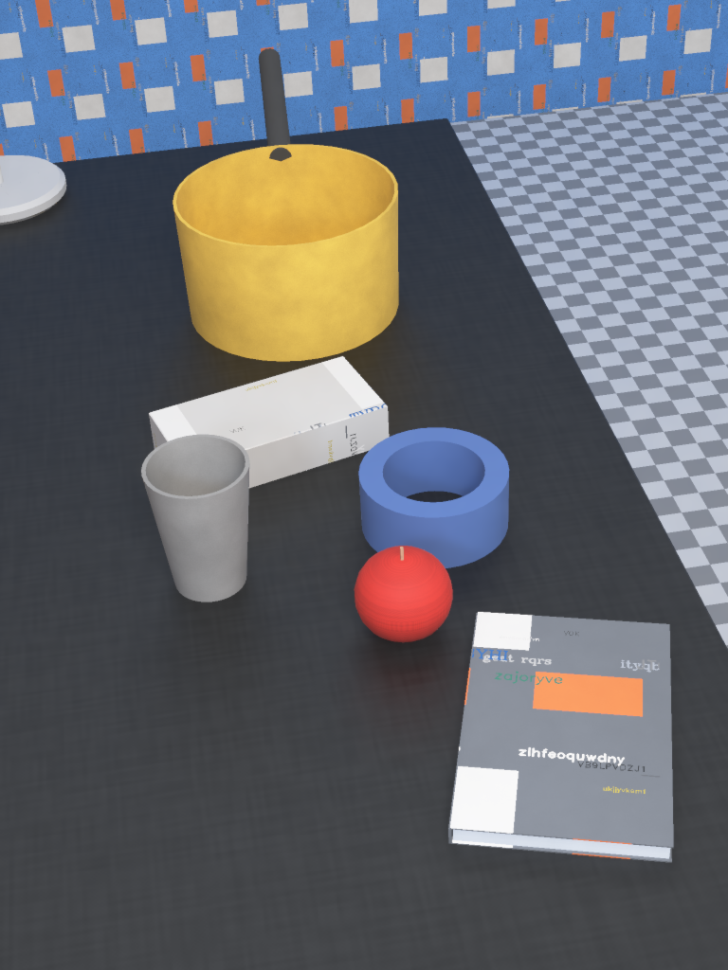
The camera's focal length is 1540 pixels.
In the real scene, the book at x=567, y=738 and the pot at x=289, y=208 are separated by 69.5 centimeters, point to point.
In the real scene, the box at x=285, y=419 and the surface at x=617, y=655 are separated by 34.5 centimeters, point to point.
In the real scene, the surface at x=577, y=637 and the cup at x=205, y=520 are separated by 26.5 centimeters, point to point.
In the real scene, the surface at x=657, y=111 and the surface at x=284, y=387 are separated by 275.2 centimeters, point to point.
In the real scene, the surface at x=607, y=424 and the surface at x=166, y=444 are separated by 38.1 centimeters, point to point.
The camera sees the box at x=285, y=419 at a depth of 122.0 centimeters.
